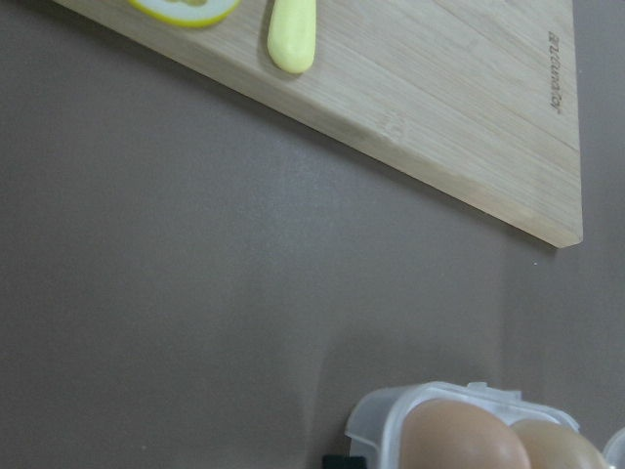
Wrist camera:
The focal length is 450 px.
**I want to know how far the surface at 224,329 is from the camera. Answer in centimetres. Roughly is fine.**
roughly 18 centimetres

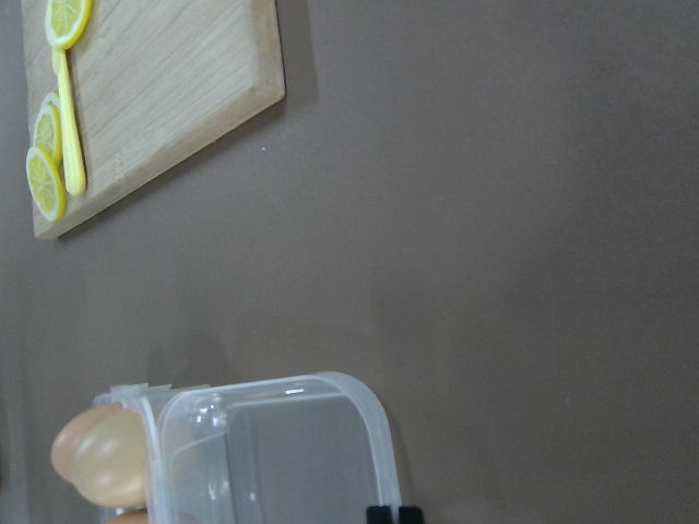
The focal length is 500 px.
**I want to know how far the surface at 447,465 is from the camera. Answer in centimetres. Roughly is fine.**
roughly 17 centimetres

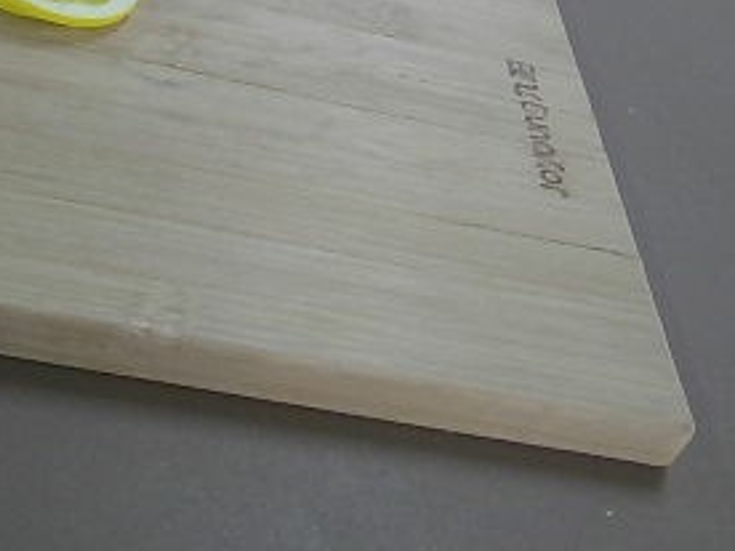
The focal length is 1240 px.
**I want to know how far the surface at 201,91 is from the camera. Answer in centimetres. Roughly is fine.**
roughly 37 centimetres

